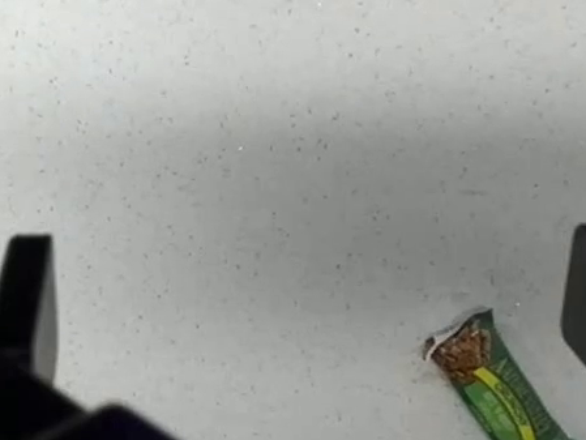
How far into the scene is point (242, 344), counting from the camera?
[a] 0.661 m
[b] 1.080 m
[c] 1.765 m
a
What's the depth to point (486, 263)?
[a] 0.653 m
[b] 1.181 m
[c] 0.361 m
a
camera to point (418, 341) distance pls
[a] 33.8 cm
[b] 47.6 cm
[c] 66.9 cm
c
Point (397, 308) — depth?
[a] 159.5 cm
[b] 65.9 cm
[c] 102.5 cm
b
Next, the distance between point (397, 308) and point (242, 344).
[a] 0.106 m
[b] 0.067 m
a
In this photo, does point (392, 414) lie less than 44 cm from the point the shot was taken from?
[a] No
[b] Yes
a
